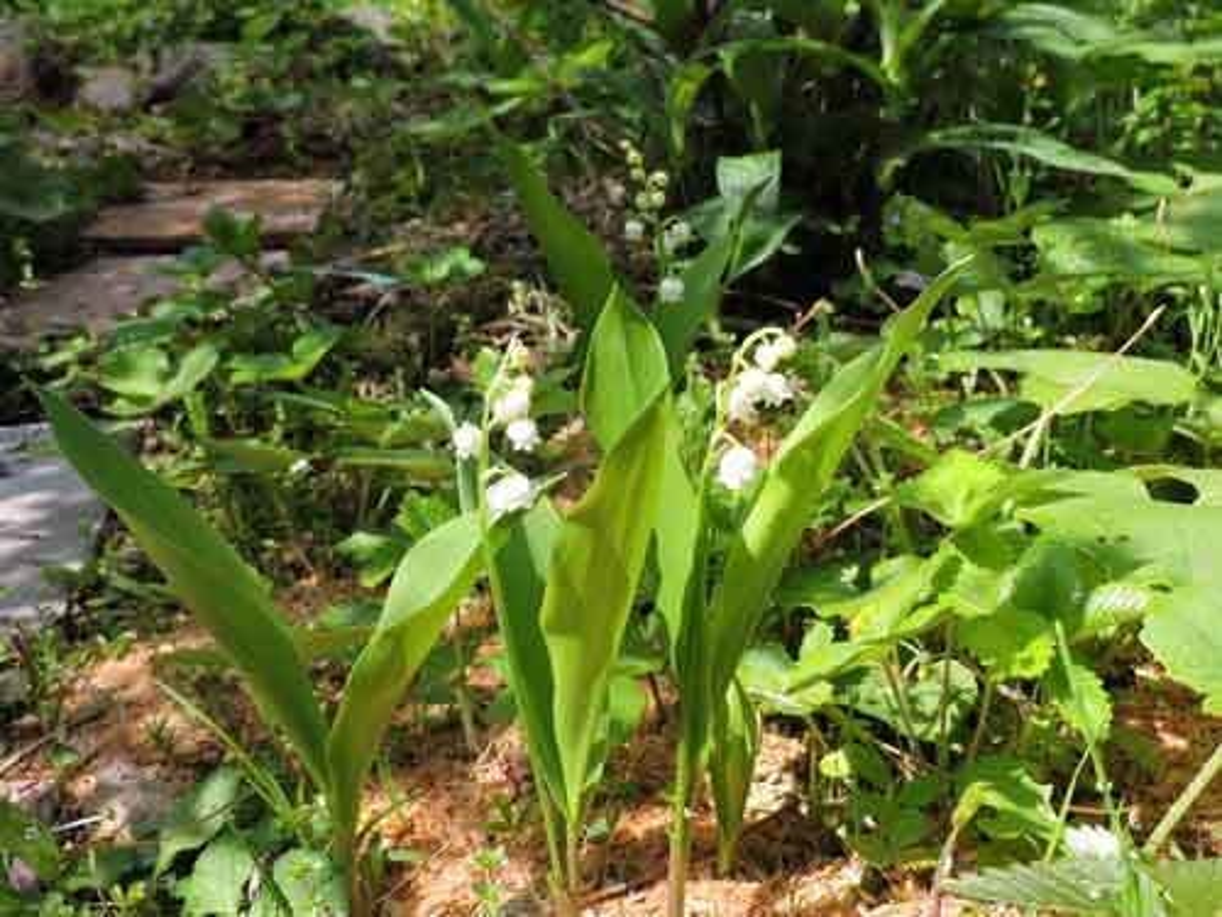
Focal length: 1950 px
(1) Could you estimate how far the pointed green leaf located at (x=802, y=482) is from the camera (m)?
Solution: Depth: 0.488 meters.
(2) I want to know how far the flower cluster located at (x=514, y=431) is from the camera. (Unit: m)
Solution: Depth: 0.502 meters.
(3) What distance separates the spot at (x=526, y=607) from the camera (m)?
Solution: Maybe 0.519 meters.
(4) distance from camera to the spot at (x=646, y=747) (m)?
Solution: Somewhere near 0.626 meters.
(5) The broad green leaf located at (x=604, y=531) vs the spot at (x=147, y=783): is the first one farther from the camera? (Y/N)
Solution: N
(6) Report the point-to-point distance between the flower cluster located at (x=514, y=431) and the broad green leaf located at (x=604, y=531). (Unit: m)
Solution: approx 0.046 meters
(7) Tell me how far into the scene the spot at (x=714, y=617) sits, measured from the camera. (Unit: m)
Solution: Depth: 0.505 meters.
